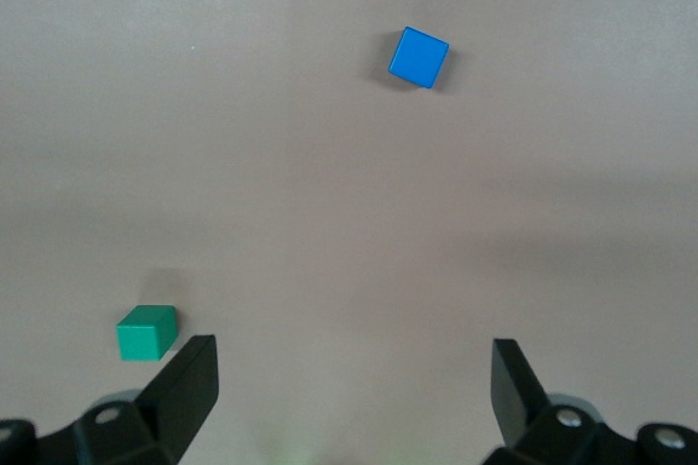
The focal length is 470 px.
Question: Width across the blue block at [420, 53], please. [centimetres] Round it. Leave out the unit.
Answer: 5

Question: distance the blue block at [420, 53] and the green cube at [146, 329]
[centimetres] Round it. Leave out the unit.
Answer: 46

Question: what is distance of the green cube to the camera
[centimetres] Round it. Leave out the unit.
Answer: 56

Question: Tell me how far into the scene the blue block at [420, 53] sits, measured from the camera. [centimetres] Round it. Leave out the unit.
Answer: 48

